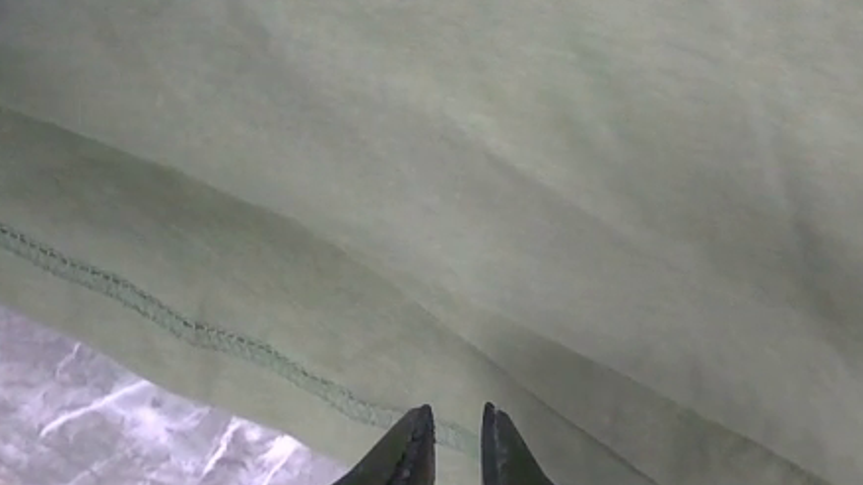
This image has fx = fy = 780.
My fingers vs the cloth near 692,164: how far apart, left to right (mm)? 48 millimeters right or so.
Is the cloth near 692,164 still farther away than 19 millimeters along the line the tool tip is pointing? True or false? true
